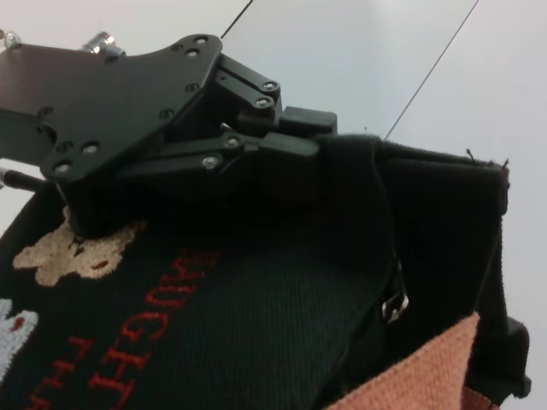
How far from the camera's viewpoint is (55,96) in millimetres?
160

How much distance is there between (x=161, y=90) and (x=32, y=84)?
0.05m

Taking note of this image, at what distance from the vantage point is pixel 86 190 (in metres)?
0.13

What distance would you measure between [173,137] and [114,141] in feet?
0.05

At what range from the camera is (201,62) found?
16.2cm

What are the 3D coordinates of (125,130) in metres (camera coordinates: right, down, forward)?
(-0.042, -0.021, 0.141)

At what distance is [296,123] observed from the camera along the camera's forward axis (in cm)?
14.2

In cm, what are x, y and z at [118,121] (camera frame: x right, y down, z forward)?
(-4.5, -2.4, 14.5)

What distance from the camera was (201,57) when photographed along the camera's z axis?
164mm

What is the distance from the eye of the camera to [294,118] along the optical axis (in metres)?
0.14

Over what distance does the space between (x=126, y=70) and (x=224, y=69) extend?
0.03 meters

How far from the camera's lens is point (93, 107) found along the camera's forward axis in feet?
0.50

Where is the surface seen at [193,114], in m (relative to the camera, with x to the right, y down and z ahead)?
(-0.025, -0.027, 0.151)

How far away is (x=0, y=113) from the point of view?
161 millimetres

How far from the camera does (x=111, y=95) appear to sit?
0.508 ft
